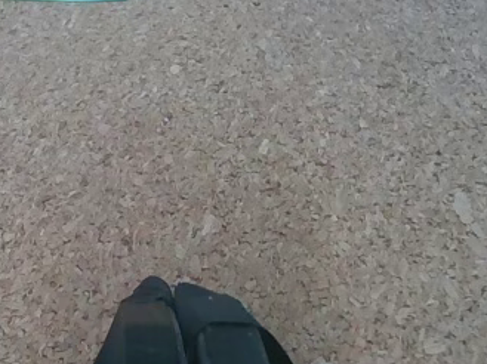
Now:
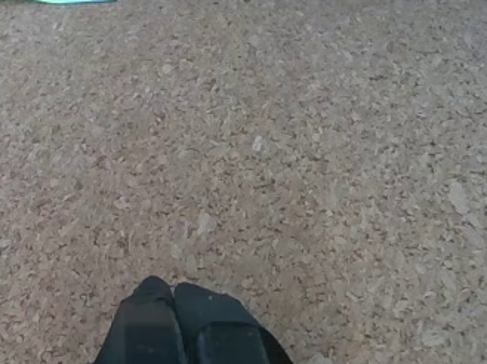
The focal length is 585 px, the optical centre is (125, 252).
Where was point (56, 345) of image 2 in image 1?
[58, 341]
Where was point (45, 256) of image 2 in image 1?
[48, 252]
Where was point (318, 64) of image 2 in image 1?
[327, 70]
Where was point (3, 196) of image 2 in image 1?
[8, 190]
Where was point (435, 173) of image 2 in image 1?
[441, 183]
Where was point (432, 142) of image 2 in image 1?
[438, 152]
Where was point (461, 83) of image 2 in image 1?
[468, 94]
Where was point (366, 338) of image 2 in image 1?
[368, 343]
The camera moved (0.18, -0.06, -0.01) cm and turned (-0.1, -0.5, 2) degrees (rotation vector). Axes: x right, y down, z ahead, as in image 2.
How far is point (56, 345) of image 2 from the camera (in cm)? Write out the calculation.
In image 1: (58, 341)
Lens distortion: small
Without the rotation = (58, 341) rotated by (0.1, 0.5, -2) degrees = (66, 342)
Parallax in x = 66 - 56 = 10 px
Pixels from centre = 66 - 125 = -59 px
Depth = (focal length · move right - pixels from centre · move ahead) / parallax = (585 · 0.18 - (-59) · (-0.01)) / 10 = (105.3 - 0.59) / 10 = 104.71 / 10 = 10.5 cm
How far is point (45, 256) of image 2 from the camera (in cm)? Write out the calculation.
In image 1: (48, 252)
Lens distortion: small
Without the rotation = (48, 252) rotated by (0.1, 0.5, -2) degrees = (53, 254)
Parallax in x = 53 - 45 = 8 px, too small to triangulate
Estimated depth ≈ 11.9 cm
